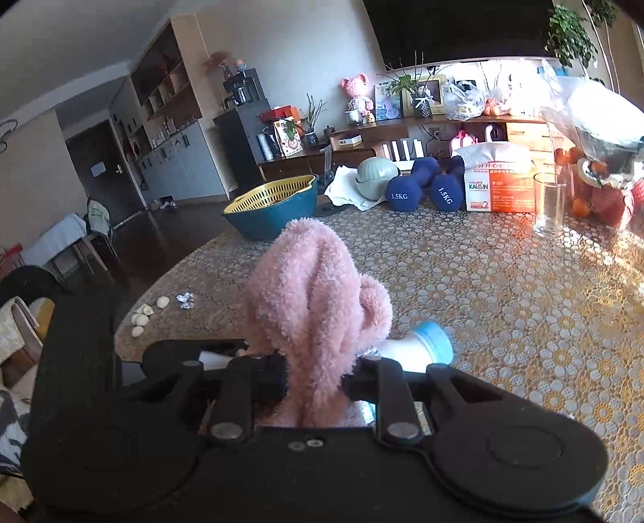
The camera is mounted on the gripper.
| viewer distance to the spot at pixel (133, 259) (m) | 2.63 |
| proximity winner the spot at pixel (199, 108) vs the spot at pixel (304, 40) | spot at pixel (304, 40) |
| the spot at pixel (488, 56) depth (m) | 1.14 |
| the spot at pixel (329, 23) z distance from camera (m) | 1.63 |
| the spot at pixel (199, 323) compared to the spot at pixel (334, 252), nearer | spot at pixel (334, 252) |
